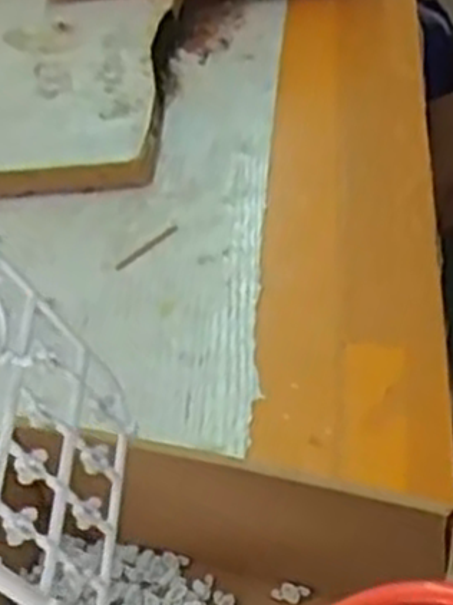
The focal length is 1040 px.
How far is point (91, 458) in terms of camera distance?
30.0cm

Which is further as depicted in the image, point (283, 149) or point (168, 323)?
point (283, 149)

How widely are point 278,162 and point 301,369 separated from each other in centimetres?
16.6

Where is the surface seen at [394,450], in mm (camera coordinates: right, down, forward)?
(72, 63, 437)

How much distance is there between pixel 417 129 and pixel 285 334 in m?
0.181

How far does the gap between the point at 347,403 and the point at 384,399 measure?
1.7cm

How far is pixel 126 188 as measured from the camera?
0.615 m

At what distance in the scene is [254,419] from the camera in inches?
18.30

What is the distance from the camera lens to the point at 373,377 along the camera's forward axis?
1.551ft

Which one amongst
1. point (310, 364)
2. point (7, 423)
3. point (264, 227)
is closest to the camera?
point (7, 423)

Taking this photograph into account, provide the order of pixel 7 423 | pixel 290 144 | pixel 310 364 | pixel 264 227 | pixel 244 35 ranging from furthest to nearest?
pixel 244 35 > pixel 290 144 > pixel 264 227 > pixel 310 364 > pixel 7 423

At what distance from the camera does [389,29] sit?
2.327 feet

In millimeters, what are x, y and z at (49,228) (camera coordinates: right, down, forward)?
(-96, -39, 584)

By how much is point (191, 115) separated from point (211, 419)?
0.255m

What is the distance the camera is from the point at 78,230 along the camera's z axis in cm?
58.7

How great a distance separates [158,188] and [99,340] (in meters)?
0.119

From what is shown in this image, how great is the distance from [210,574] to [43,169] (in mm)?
304

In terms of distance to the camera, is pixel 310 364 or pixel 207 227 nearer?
pixel 310 364

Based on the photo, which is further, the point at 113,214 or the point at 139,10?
the point at 139,10

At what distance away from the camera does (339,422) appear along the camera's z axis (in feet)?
1.496

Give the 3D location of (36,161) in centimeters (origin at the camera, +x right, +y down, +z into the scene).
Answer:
(-11.0, -8.1, 62.5)

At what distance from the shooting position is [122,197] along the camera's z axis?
61.0 cm

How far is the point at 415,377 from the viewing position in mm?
466
